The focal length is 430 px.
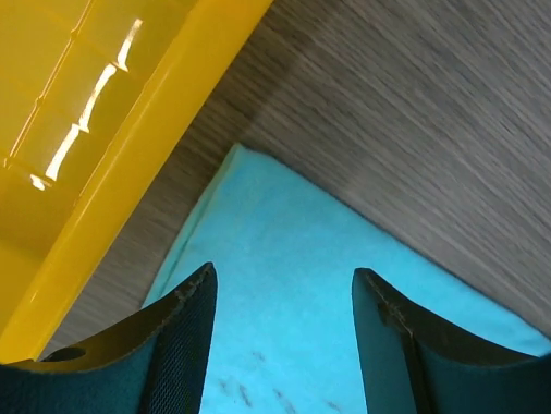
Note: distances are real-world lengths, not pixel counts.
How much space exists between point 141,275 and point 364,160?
0.108 m

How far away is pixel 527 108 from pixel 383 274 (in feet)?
0.288

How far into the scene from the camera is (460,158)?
0.548 feet

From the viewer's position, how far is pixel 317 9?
147 mm

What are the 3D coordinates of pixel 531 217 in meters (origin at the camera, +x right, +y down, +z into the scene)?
(0.110, 0.004, 0.177)

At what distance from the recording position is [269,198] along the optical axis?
17.4 cm

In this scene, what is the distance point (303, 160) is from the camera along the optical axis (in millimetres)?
168

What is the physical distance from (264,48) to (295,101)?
0.071 feet

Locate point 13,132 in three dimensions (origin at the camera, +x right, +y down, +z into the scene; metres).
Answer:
(-0.097, -0.027, 0.163)

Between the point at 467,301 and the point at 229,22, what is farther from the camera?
the point at 467,301

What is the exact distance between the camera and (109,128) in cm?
16.2

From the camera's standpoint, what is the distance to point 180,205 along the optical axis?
0.176 metres

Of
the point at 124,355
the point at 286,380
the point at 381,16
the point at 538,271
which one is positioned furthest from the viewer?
the point at 286,380

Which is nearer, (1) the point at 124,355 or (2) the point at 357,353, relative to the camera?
(1) the point at 124,355

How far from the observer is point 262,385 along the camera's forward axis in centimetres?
21.4

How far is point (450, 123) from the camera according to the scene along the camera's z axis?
162 mm

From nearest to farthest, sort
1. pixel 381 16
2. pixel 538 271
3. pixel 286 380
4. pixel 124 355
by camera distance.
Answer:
1. pixel 124 355
2. pixel 381 16
3. pixel 538 271
4. pixel 286 380

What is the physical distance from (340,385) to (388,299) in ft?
0.406

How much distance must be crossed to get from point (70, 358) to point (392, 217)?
136mm

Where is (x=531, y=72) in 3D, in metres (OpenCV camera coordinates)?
(0.095, -0.050, 0.154)

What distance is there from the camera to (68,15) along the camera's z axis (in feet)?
0.484

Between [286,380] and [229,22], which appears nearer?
[229,22]

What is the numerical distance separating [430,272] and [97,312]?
0.500 ft
